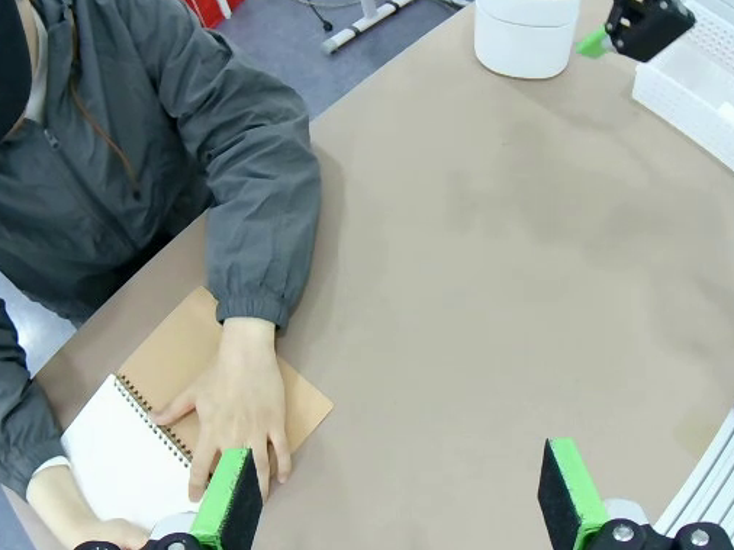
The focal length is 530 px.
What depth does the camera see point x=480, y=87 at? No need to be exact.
64 centimeters
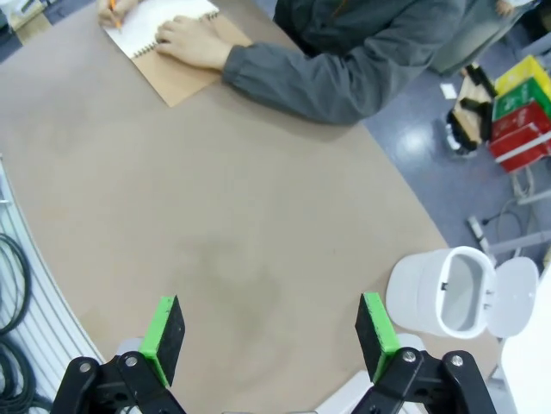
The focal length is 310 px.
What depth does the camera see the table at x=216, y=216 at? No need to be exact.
47 centimeters
